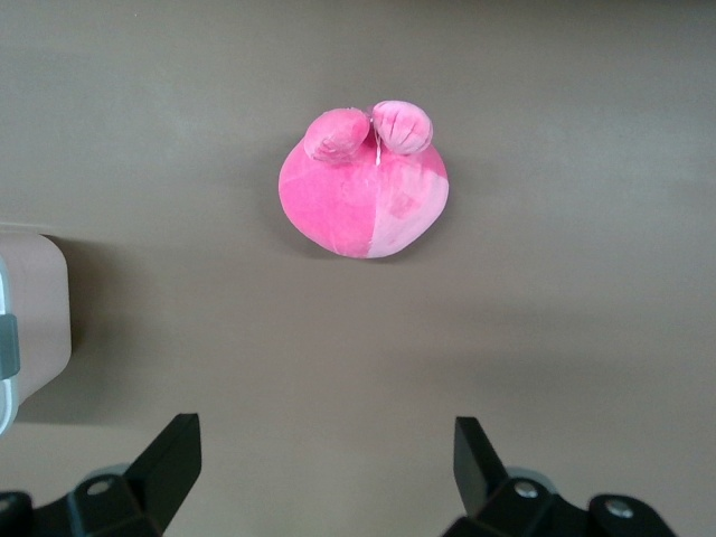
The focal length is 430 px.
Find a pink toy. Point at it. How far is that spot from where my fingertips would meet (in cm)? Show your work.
Where the fingertips would meet: at (332, 427), depth ≈ 16.4 cm
Pink toy: at (364, 179), depth ≈ 40.4 cm
Ahead = object depth - fingertip depth = 40.4 - 16.4 = 24.0 cm
Right of the fingertips ≈ 1.4 cm
Down from the fingertips ≈ -14.4 cm
Straight-line distance = √(ahead² + right² + down²) = √(24.0² + 1.4² + (-14.4)²) = 28.0 cm
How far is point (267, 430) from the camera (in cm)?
59.4
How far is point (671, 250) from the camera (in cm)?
56.6
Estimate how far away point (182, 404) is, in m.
0.586
